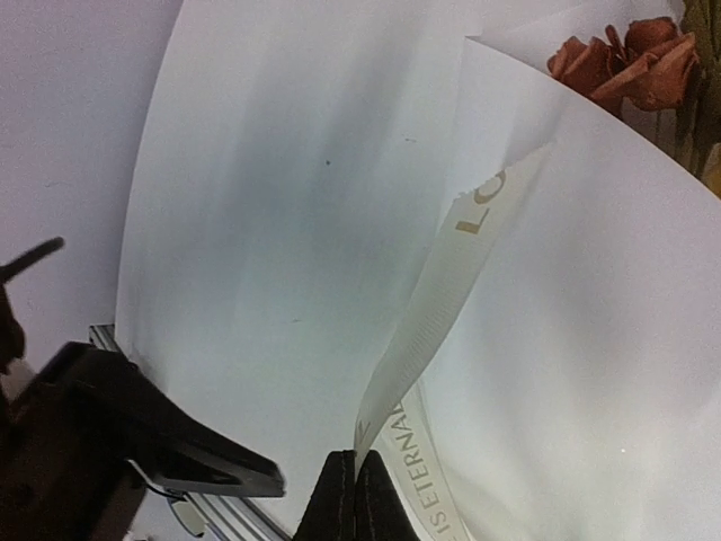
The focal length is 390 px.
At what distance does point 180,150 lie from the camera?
1.267 feet

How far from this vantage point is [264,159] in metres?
0.304

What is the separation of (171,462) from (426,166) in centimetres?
20.1

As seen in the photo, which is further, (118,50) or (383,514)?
(118,50)

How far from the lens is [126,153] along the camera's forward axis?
0.458 metres

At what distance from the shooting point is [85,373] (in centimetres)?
11.3

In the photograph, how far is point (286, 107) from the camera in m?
0.288

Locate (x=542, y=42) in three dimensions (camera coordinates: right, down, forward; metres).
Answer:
(0.107, -0.129, 0.175)

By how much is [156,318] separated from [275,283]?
0.738 ft

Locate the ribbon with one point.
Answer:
[434, 304]

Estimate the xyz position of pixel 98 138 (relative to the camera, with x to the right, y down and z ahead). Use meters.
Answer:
(-0.337, -0.177, 0.420)

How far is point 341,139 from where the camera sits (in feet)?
0.846

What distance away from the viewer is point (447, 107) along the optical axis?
0.212 metres

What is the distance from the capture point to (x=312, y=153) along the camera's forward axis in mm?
273

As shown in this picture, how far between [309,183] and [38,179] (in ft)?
1.260

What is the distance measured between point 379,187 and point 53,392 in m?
0.208

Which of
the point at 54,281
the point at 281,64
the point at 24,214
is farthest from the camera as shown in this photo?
the point at 54,281

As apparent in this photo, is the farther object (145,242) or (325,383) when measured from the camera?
(145,242)
